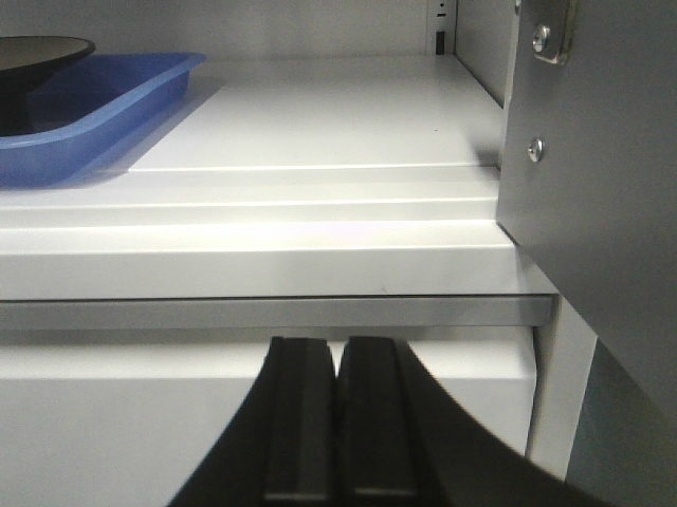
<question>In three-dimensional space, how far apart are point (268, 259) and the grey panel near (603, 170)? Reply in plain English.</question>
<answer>The distance is about 133 millimeters.</answer>
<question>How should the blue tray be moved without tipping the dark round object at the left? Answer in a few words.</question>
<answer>Keep it level, move slowly</answer>
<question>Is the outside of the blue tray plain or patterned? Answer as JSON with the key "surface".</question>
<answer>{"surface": "plain"}</answer>
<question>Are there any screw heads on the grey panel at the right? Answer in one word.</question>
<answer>Yes</answer>
